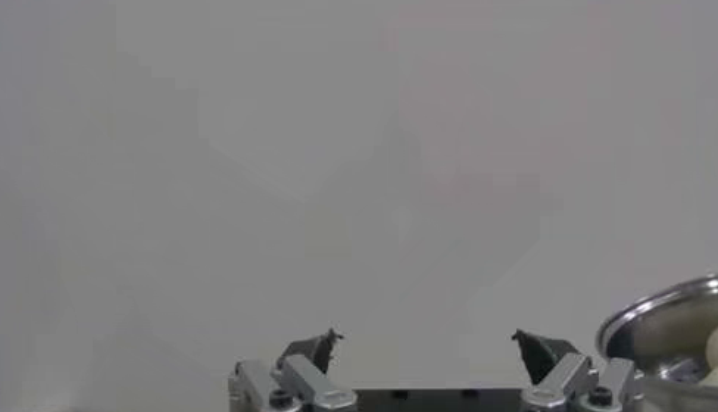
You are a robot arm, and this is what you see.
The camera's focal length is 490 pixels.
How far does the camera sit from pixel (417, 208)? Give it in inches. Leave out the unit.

25.3

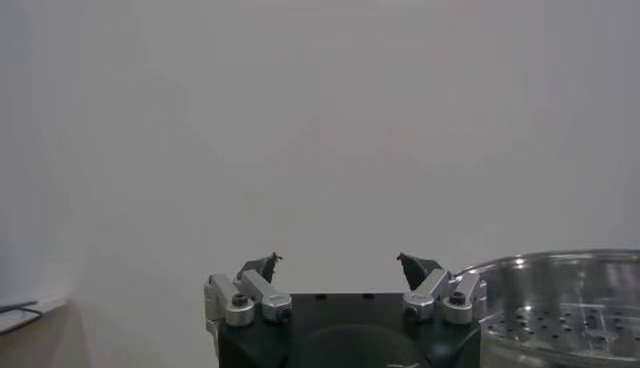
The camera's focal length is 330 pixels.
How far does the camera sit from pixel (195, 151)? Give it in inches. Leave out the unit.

25.0

